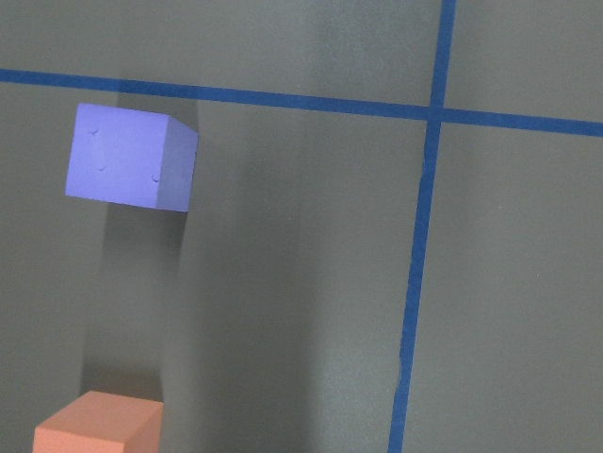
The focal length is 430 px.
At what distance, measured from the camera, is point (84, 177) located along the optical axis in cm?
27.4

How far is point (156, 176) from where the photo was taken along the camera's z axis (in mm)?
272

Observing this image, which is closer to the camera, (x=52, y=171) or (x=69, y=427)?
(x=69, y=427)

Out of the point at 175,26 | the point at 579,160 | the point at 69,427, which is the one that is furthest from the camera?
the point at 175,26

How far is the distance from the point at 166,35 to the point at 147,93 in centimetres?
4.7

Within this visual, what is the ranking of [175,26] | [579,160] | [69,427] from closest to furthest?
[69,427]
[579,160]
[175,26]

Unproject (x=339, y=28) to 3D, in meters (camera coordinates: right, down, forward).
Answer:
(0.028, -0.147, 0.325)

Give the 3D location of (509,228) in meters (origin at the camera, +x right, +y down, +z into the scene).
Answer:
(0.151, 0.003, 0.317)

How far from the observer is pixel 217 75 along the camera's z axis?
1.090 ft

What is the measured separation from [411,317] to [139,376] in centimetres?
21.3

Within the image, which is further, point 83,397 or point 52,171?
point 52,171

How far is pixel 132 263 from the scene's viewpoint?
1.108 ft

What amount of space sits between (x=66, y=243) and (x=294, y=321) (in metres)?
0.189

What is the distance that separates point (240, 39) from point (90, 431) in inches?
11.48

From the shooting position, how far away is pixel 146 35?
0.336 metres

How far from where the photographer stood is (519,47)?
31.6 cm

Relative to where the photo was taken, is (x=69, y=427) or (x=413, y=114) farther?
(x=413, y=114)

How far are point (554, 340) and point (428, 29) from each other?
245 mm

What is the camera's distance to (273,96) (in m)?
0.329

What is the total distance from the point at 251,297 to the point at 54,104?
0.713ft

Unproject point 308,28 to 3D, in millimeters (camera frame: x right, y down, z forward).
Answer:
(5, -148, 327)

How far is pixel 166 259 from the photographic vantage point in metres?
0.336

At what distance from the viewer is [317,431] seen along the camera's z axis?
32.8cm
